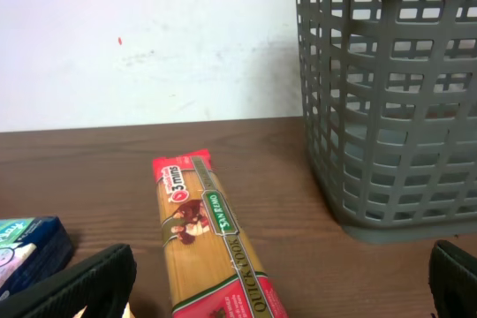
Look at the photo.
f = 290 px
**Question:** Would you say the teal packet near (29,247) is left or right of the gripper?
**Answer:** Left for the teal packet near (29,247).

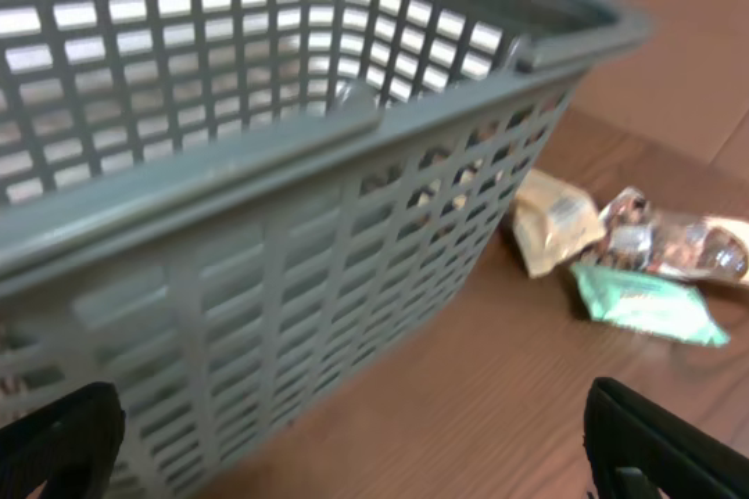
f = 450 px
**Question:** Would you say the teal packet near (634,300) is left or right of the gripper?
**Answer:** Right for the teal packet near (634,300).

